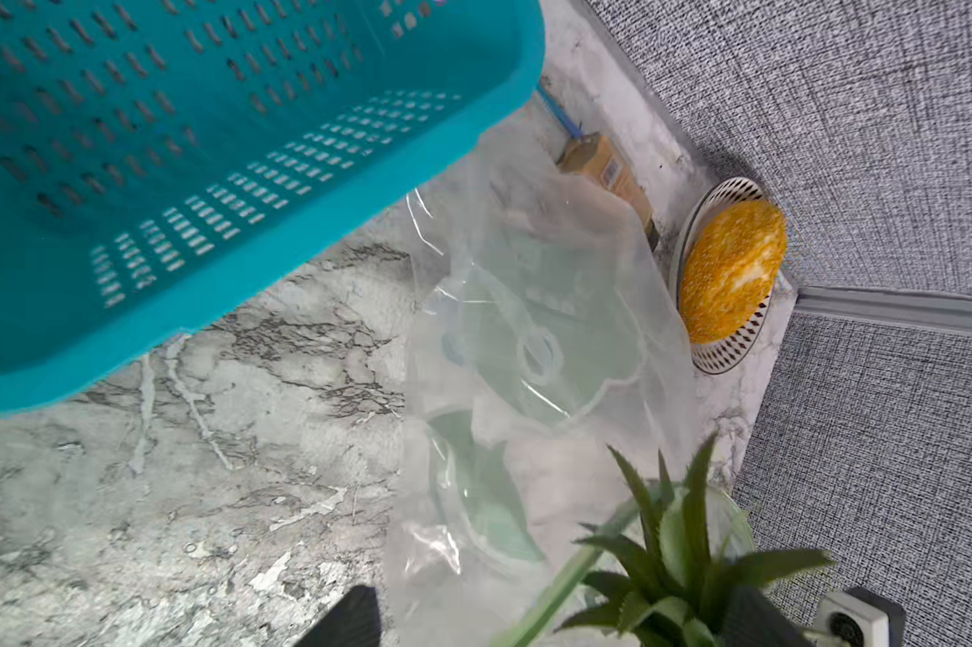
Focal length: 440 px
[request] Horizontal alignment with the teal basket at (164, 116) requires moving which way, left or right? Answer in JSON.
[reply] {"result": "left"}
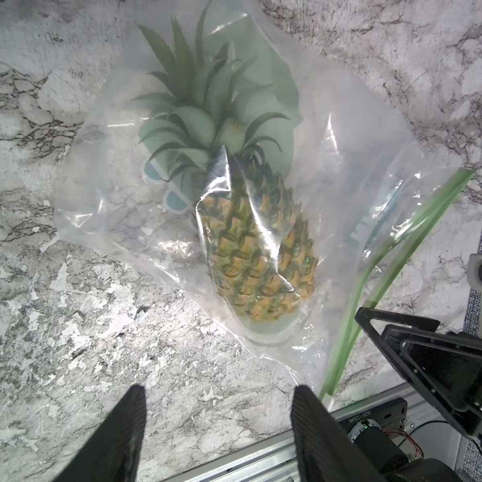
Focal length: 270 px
[request] Horizontal alignment with the pineapple requires moving which way, left or right? Answer in JSON.
[reply] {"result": "right"}
